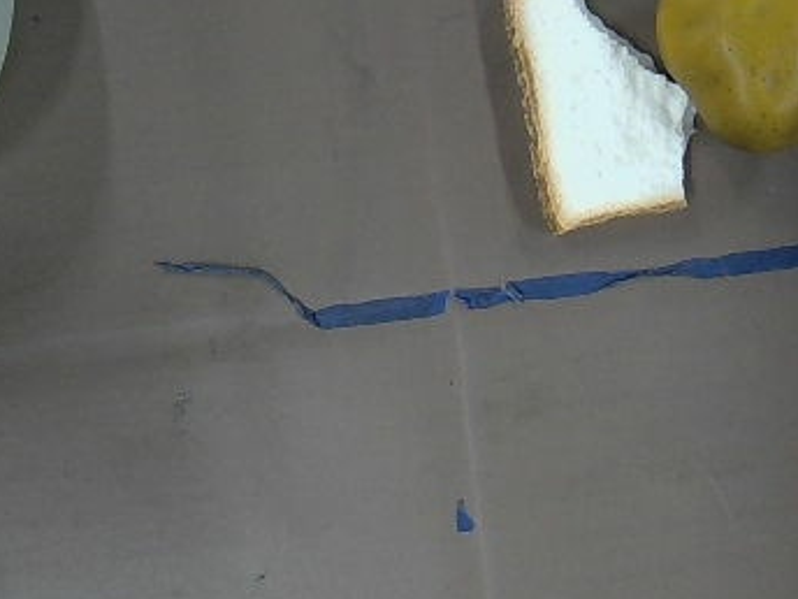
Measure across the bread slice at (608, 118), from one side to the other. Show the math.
True span ≈ 8.7 cm
Opposite edges: (588, 7), (627, 215)
Span in the image = √((627 - 588)² + (215 - 7)²) = 212 px
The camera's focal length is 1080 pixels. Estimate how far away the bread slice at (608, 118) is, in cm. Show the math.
Depth = focal length × true span / span in the image = 1080 × 8.7 / 212 = 44.3 cm
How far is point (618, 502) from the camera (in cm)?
47.9
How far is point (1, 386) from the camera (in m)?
0.462
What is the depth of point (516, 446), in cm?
47.5
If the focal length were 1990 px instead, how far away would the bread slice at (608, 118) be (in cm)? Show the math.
Depth = focal length × true span / span in the image = 1990 × 8.7 / 212 = 81.7 cm
